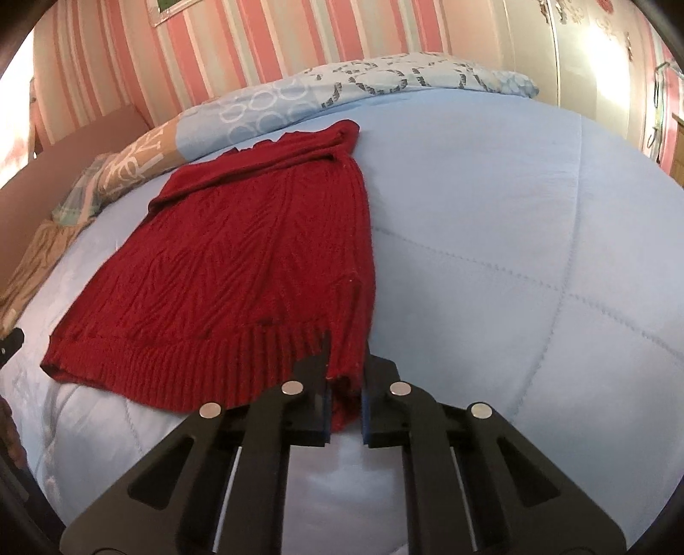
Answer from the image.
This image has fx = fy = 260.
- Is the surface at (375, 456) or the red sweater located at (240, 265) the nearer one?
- The surface at (375, 456)
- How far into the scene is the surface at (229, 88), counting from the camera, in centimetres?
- 130.5cm
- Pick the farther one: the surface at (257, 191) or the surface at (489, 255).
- The surface at (257, 191)
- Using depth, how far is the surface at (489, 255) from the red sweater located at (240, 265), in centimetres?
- 18.7cm
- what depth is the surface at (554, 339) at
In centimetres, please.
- 10.8cm
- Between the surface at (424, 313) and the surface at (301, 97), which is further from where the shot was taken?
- The surface at (301, 97)
